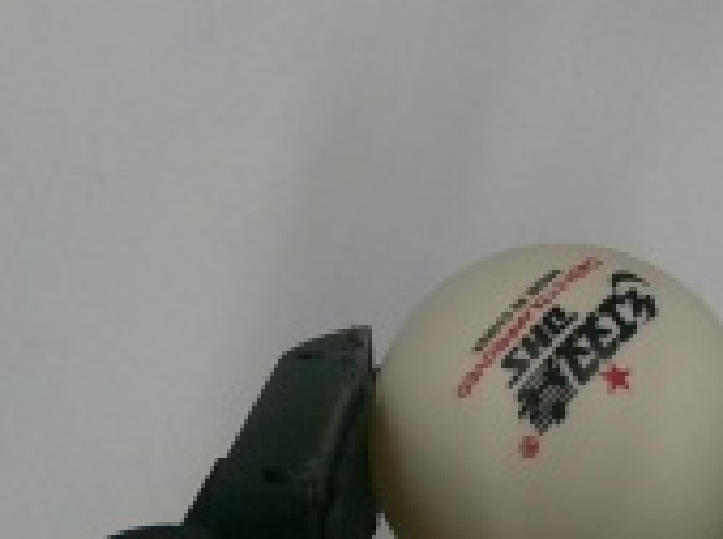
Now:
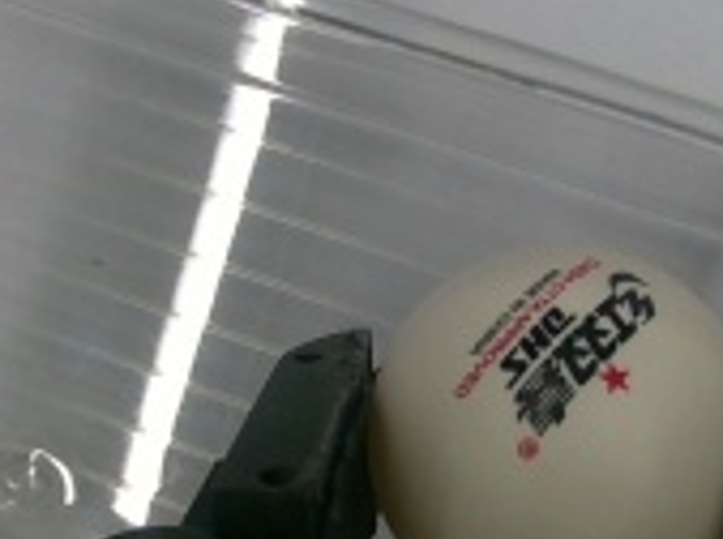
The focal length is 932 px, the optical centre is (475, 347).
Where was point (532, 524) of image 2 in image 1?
moved
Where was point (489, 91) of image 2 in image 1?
out of view
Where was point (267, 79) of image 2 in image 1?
out of view
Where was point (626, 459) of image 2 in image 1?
moved
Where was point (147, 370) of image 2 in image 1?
out of view
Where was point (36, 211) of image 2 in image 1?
out of view
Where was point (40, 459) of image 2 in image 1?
out of view
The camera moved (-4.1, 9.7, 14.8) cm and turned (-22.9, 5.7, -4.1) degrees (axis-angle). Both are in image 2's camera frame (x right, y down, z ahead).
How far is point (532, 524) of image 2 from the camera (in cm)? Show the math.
Same point in image 1: it moved, so can't triangulate
Estimated depth ≈ 7.0 cm
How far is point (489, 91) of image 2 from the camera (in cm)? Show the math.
Same point in image 1: out of view, so can't triangulate
Estimated depth ≈ 14.7 cm
